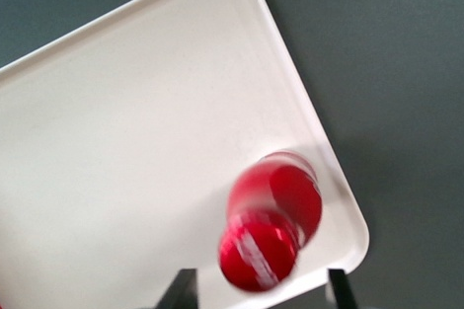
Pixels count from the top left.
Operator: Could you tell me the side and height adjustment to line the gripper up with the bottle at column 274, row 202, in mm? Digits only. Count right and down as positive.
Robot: +7, -29
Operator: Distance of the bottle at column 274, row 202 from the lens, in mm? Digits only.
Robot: 175
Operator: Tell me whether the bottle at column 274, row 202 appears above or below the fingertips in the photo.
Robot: above
